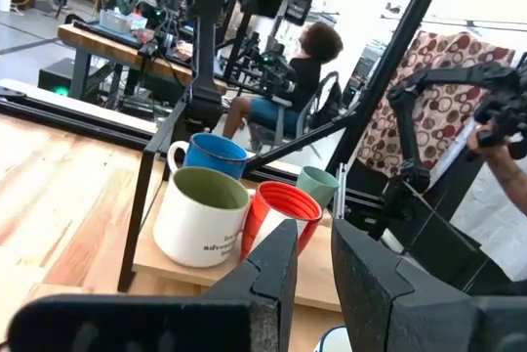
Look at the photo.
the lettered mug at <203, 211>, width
93 mm

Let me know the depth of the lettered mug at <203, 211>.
338 mm

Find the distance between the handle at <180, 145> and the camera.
475 mm

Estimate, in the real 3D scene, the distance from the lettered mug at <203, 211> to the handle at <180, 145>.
177 mm

